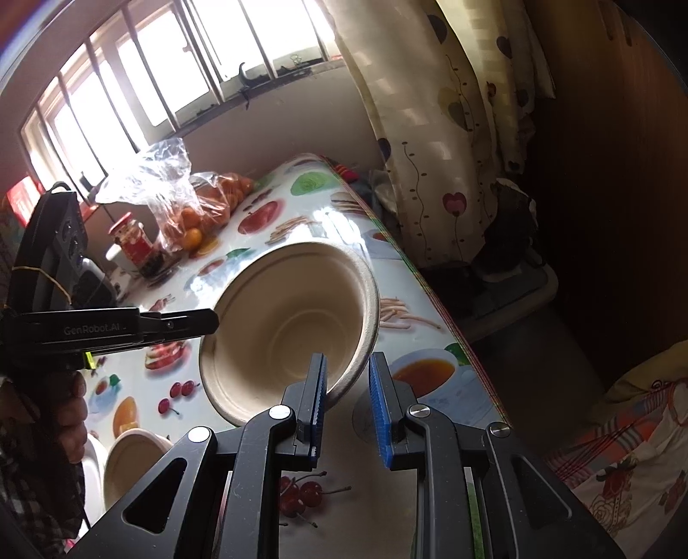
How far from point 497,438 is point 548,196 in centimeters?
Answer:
Roughly 78.2 centimetres.
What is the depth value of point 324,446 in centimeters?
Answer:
15.8 centimetres or so.
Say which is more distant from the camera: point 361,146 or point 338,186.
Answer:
Point 361,146 is the more distant one.
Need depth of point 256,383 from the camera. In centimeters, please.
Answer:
That's 17.0 centimetres.
